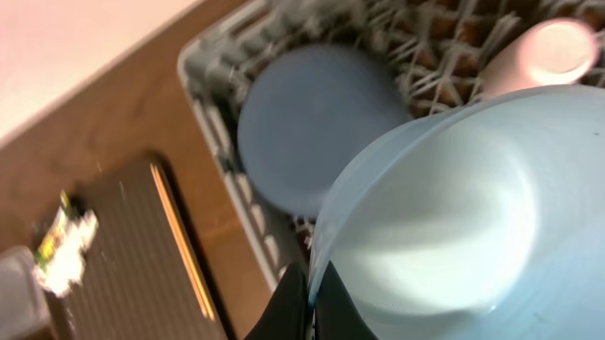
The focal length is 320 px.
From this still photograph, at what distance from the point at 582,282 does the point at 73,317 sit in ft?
2.199

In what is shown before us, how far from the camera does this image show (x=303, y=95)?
322mm

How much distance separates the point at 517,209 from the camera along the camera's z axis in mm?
124

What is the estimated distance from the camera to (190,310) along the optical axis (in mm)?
466

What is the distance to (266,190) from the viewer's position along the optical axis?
0.353 m

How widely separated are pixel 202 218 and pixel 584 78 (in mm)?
502

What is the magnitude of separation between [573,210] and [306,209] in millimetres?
242

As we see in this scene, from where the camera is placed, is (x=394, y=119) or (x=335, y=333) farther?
(x=394, y=119)

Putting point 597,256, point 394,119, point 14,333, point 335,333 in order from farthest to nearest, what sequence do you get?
1. point 14,333
2. point 394,119
3. point 597,256
4. point 335,333

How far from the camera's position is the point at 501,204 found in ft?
0.406

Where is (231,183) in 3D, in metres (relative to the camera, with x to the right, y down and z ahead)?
(-0.078, 0.015, 0.354)

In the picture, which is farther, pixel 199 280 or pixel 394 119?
pixel 199 280

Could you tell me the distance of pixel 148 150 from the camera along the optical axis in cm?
50.8

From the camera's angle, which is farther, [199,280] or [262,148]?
[199,280]

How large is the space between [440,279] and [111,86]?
1.936 ft

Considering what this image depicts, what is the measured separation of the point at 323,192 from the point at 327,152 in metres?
0.041

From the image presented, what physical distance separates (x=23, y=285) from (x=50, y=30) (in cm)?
44.0

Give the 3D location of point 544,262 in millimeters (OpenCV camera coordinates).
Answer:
(97, 37, 126)

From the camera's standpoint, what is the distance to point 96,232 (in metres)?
0.522

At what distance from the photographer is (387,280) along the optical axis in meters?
0.130

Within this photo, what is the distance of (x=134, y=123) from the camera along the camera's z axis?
0.520 m

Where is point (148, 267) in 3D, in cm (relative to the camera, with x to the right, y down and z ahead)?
(-23.8, 15.2, 49.1)

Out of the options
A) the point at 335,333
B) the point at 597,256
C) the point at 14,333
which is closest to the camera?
the point at 335,333
